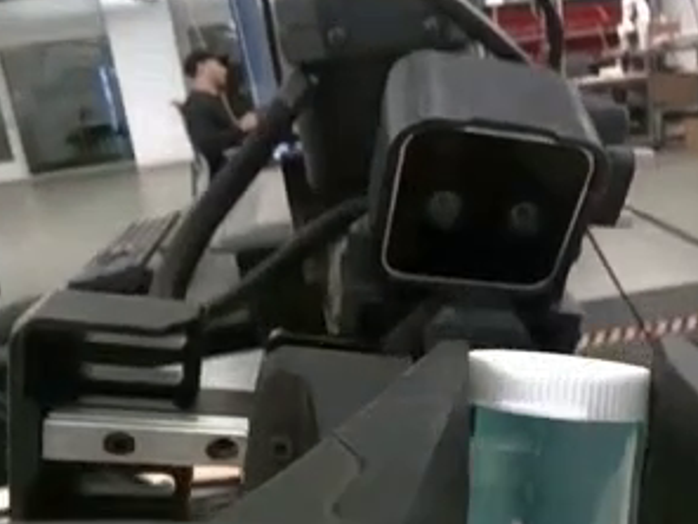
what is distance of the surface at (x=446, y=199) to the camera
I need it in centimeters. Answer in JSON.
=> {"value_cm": 16.5}
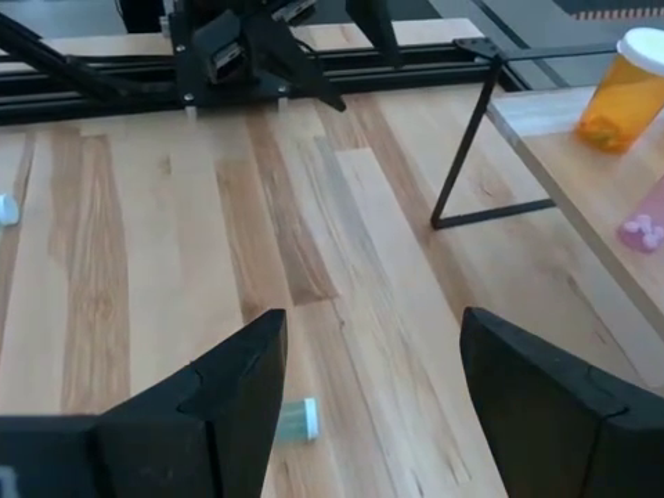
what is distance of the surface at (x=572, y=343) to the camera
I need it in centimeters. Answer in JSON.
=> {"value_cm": 37.7}
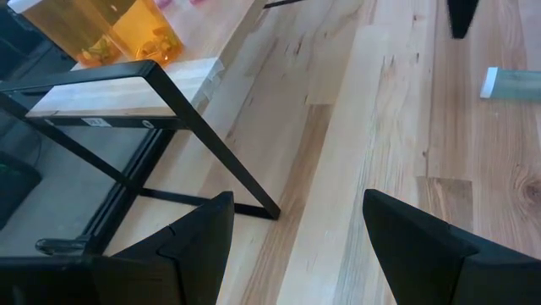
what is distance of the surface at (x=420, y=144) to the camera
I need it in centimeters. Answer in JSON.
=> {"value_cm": 25.0}
